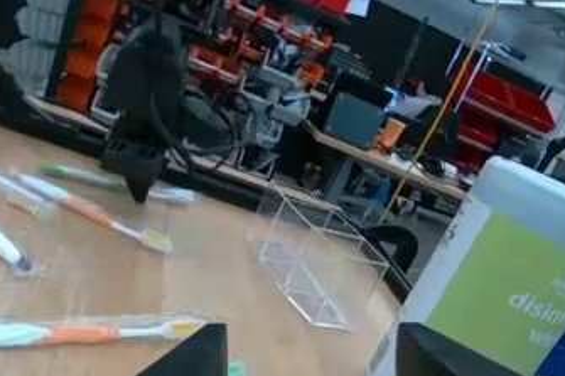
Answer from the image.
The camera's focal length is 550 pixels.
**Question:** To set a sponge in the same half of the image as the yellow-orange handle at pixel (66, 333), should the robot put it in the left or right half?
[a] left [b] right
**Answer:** a

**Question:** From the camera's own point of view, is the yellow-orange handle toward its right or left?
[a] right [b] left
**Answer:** b

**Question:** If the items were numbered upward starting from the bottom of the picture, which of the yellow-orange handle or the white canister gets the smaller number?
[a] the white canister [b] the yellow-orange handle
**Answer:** b

